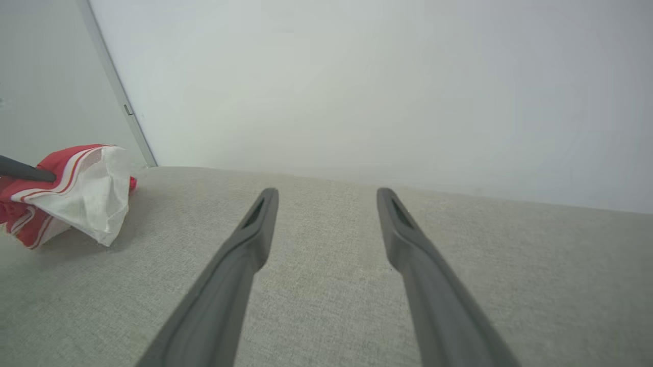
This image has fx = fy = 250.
the spot at (123,320) camera range ... 205 millimeters
the spot at (426,65) camera range ... 447 millimeters
the spot at (82,110) camera range ... 708 millimeters
the spot at (551,28) camera range ... 359 millimeters
